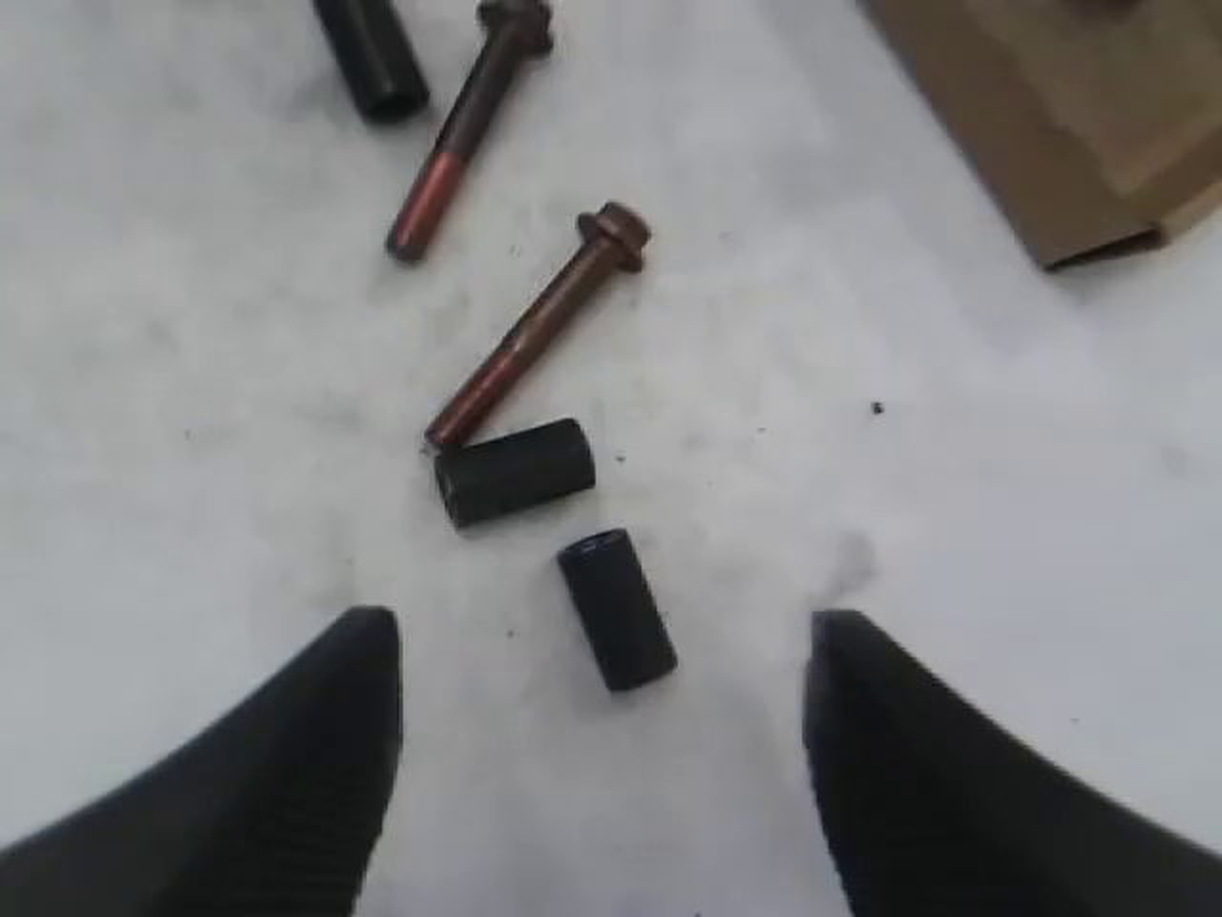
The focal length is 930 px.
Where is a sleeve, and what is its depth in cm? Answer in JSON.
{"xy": [613, 589], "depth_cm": 22.2}
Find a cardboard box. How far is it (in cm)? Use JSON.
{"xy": [1070, 113], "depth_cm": 28.4}
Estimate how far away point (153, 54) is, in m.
0.23
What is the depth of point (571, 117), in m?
0.25
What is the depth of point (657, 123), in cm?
26.0
